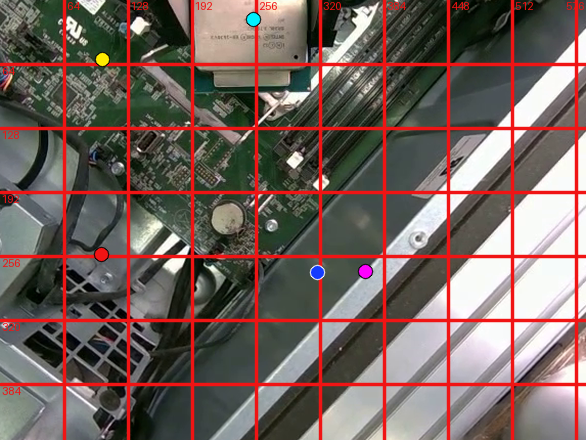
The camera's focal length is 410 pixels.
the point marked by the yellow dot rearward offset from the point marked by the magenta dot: 12.4 centimeters
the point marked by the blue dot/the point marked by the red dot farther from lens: the point marked by the red dot
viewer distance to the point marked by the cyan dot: 14.4 centimeters
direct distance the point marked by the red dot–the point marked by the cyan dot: 19.2 centimeters
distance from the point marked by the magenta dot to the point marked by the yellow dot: 21.2 centimeters
